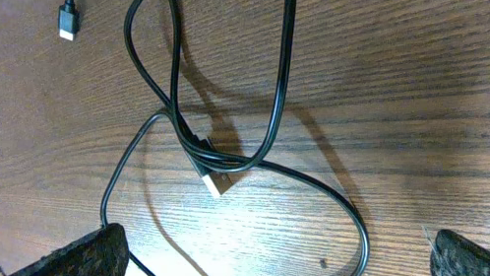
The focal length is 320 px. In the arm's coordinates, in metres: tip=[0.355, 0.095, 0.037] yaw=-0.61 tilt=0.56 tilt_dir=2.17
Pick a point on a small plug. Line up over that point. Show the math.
Small plug: at (67, 13)
Spot straight below the gripper: (339, 186)
Gap right in the image ≈ -0.180 m
Gap up in the image ≈ 0.077 m
Image right, in the arm's axes = (cos(yaw), sin(yaw)) = (cos(-0.61), sin(-0.61)) = (0.820, -0.573)
Image up, in the arm's axes = (-sin(yaw), cos(yaw)) = (0.573, 0.820)
Move = gap right * image right + gap up * image up = -0.180 * (0.820, -0.573) + 0.077 * (0.573, 0.820) = (-0.103, 0.166) m
New position = tip + move = (0.355, 0.095) + (-0.103, 0.166) = (0.252, 0.261) m
Length of the move = sqrt((-0.103)^2 + 0.166^2) = 0.195 m
Already lined up (within 0.02 m)? 0.195 >= 0.02, so no
